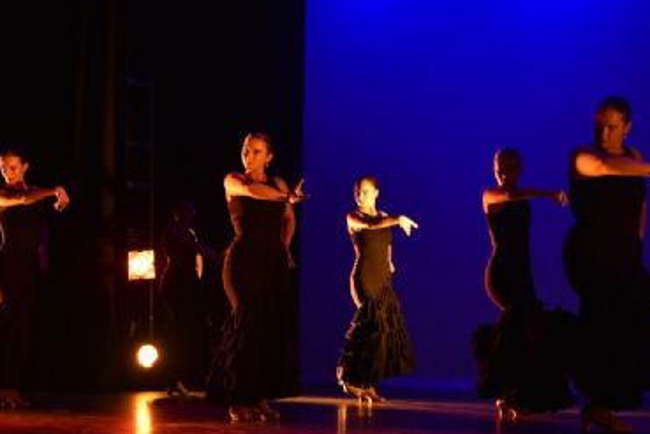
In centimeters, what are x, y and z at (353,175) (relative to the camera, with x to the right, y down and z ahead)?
(22, -32, 1172)

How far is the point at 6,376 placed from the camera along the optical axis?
882 cm

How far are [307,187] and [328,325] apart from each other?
3.55ft

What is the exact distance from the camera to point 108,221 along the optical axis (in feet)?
33.8

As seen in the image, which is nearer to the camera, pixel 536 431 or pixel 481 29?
pixel 536 431

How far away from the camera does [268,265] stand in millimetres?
7551

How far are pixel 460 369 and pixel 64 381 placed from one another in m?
2.90

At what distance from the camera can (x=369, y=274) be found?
931 cm

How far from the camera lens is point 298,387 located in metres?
10.0

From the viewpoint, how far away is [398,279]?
11384 mm

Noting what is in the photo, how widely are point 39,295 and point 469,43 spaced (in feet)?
11.9

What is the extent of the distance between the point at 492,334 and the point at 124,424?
1.90 metres

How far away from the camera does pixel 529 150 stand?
1096 centimetres

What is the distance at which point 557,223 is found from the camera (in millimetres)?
10909

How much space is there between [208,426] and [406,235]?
4.23 metres

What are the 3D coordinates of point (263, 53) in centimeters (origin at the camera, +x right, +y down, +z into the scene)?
(-44, -118, 1107)

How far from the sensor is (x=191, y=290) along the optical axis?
32.4ft

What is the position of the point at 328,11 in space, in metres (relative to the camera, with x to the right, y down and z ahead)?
(0.03, -1.60, 11.94)

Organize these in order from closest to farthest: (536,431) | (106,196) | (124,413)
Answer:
(536,431) → (124,413) → (106,196)

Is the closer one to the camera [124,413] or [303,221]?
[124,413]

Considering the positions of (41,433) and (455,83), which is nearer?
(41,433)

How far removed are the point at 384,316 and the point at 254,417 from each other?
183cm

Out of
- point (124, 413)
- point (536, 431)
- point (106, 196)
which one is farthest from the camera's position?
point (106, 196)
